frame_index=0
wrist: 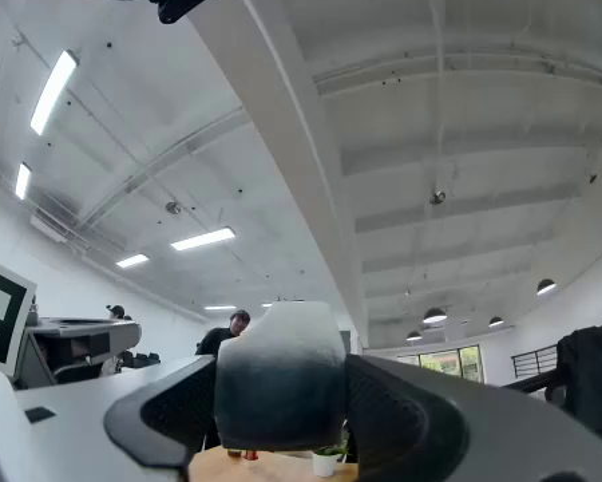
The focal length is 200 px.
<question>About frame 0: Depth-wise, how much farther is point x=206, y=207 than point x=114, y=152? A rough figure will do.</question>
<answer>Depth-wise, point x=206, y=207 exceeds point x=114, y=152 by 129 centimeters.</answer>
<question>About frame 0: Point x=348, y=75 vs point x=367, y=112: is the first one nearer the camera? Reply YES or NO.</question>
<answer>YES</answer>
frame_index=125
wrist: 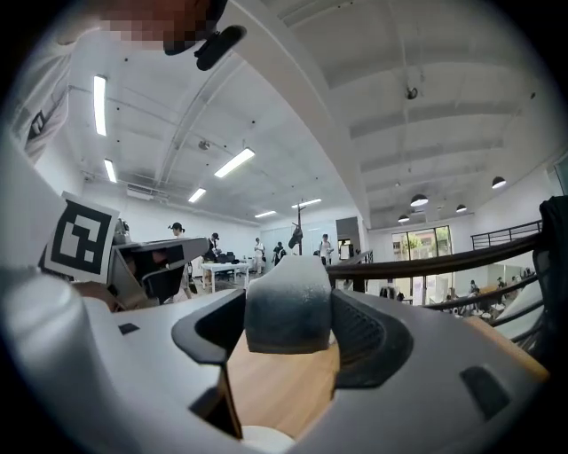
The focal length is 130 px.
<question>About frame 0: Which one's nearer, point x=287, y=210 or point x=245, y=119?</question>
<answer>Weighing point x=287, y=210 against point x=245, y=119 for camera distance, the nearer is point x=245, y=119.</answer>
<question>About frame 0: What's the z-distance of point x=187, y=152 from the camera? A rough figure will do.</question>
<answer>Point x=187, y=152 appears at a camera distance of 230 centimeters.</answer>
